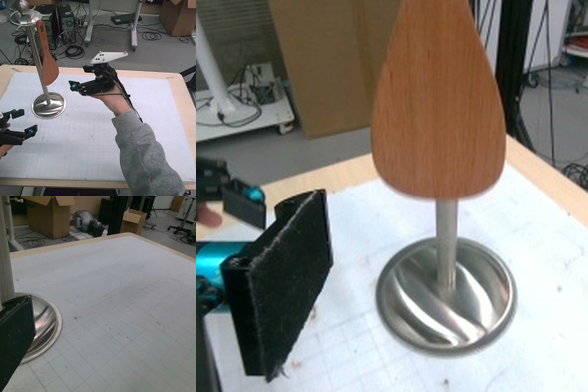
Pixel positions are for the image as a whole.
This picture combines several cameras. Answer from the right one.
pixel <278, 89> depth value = 2.126 meters
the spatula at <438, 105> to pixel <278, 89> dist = 2.138 meters
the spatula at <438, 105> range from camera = 0.180 meters
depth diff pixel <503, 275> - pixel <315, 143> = -1.493 meters
